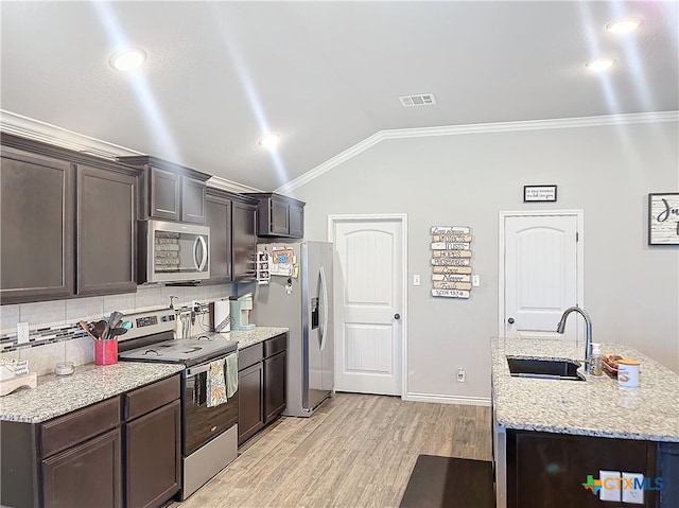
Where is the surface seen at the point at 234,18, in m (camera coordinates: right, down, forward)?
(-0.55, -1.24, 2.75)

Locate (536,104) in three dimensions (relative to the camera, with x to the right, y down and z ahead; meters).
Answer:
(1.70, -1.29, 4.53)

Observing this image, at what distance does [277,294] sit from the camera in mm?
4980

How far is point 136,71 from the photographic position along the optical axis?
2.83 metres

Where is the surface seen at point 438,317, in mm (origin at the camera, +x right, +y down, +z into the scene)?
(1011, 649, 5344)

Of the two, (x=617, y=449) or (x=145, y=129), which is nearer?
(x=617, y=449)

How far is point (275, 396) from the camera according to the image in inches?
184

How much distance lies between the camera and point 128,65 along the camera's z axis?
9.02ft

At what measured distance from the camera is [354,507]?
3.18 metres

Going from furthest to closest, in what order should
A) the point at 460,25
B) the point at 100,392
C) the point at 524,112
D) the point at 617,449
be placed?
the point at 524,112 > the point at 460,25 > the point at 100,392 > the point at 617,449

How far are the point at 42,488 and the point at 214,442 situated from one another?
1.43 meters

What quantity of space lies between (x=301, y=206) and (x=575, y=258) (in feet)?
9.25

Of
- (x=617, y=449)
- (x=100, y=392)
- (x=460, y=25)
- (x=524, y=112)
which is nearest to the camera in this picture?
(x=617, y=449)

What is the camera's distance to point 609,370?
2.77 meters

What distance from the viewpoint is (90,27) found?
2.40 metres

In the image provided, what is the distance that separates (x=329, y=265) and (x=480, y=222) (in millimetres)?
1578

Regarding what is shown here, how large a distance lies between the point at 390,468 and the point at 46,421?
236cm

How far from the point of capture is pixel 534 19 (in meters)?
2.96

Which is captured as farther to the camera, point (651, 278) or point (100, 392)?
point (651, 278)

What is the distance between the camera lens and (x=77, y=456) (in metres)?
2.41

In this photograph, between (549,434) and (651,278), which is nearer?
(549,434)

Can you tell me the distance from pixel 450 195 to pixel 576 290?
1.51 m

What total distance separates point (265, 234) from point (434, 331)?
1.97 m
